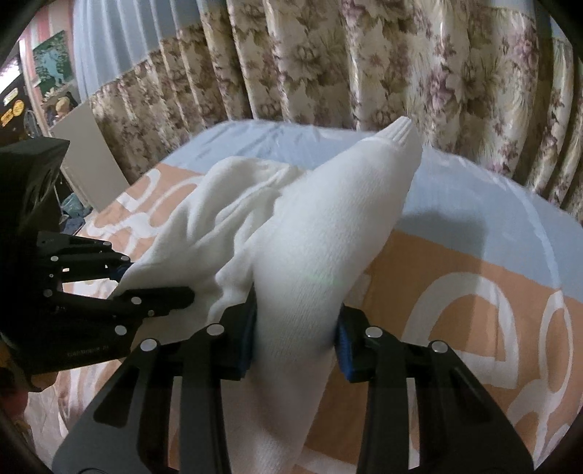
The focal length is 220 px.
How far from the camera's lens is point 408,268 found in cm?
20.8

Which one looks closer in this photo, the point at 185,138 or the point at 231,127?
the point at 231,127

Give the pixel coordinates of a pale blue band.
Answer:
(473, 193)

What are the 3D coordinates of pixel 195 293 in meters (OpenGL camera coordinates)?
(-0.066, -0.041, -0.142)

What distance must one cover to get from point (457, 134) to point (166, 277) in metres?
0.665

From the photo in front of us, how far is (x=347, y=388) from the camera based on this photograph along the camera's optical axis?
144 millimetres

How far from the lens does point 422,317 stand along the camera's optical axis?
171 millimetres

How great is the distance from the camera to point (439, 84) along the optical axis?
1.104ft

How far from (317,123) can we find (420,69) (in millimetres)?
373

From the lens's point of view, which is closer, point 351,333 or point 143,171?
point 351,333

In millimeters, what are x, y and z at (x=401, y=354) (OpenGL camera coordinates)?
(37, -41, -62)

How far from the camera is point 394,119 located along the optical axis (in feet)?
1.847

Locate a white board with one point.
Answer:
(83, 156)

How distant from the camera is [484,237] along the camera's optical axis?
0.211 m

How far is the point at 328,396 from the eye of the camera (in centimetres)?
14.2

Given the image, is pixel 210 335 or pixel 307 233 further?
pixel 307 233

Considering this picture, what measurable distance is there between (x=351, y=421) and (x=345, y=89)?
0.762 metres

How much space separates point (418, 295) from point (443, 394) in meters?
0.164

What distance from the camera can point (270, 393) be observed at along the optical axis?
8.5 cm
